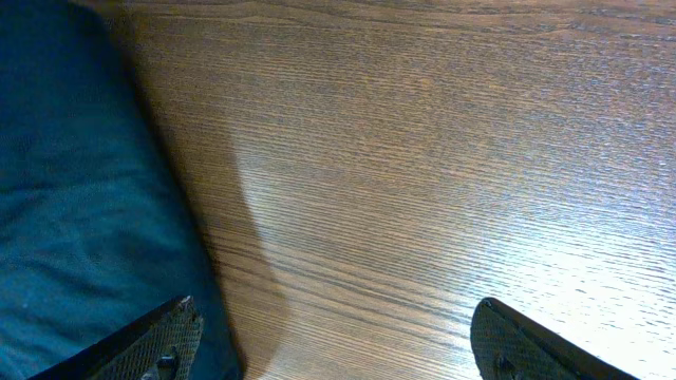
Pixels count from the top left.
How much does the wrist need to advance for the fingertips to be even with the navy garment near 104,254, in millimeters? Approx. 91mm
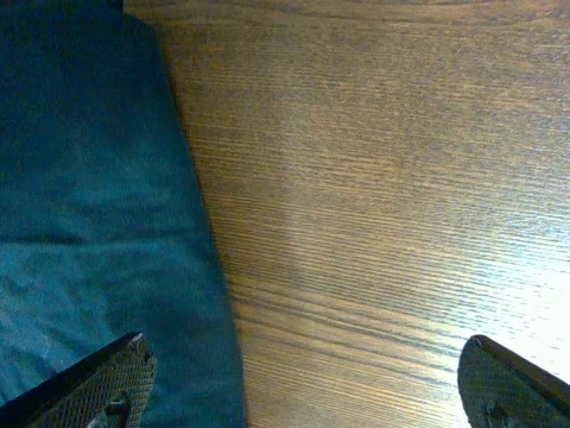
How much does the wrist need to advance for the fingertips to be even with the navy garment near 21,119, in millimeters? Approx. 116mm
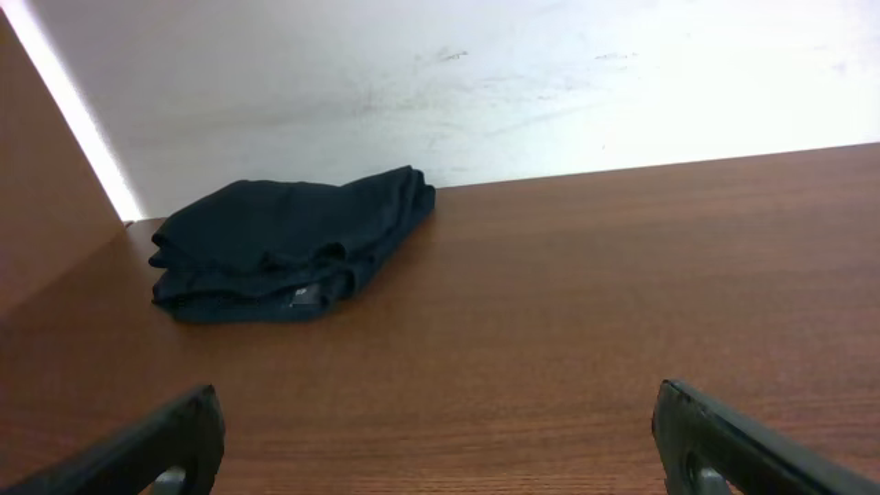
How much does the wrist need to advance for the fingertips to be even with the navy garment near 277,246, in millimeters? Approx. 357mm
